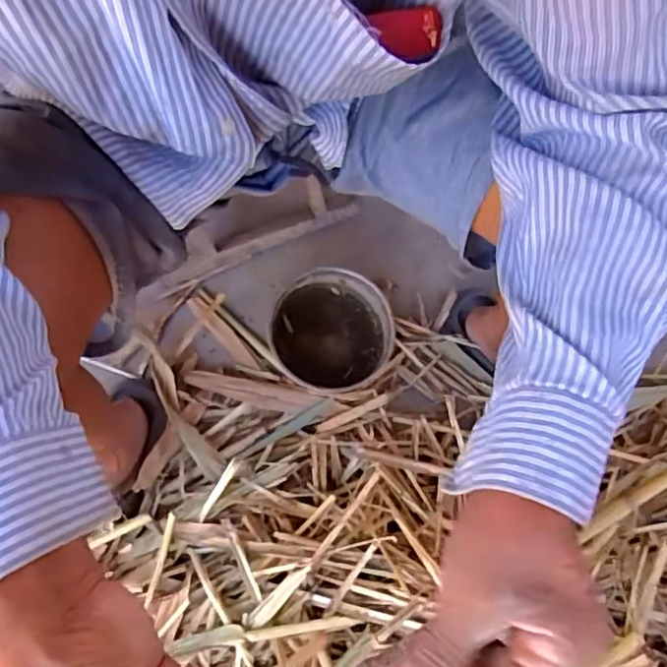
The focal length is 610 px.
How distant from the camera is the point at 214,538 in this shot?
28.07 inches

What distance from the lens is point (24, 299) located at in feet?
1.105

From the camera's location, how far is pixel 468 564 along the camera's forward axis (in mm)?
281

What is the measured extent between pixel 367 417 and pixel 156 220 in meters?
0.434

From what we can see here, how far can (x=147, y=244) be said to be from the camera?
1.612 ft

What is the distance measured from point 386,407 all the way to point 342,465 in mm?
99

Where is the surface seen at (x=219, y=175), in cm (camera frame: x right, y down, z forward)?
(-8.7, -12.1, 46.7)

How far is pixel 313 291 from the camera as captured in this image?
85.9 centimetres

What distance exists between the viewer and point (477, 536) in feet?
0.931

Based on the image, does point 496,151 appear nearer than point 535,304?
No

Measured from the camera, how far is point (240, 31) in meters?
0.346

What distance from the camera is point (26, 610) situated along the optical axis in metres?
0.250

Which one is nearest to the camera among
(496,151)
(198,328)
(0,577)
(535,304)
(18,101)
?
(0,577)

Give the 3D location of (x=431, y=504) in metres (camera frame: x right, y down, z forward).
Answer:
(0.114, 0.199, 0.714)

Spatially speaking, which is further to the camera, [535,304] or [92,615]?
[535,304]

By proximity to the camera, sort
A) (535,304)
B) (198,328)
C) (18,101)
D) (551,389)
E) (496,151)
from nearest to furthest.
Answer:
(551,389), (535,304), (496,151), (18,101), (198,328)

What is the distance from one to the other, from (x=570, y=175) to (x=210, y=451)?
57.8cm

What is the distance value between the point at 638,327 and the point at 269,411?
562 millimetres

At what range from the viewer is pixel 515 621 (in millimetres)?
268

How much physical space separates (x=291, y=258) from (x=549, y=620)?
675 millimetres

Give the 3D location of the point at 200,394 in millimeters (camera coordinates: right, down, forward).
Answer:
(-177, 80, 810)

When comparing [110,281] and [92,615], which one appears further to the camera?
[110,281]

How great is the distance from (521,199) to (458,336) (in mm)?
494
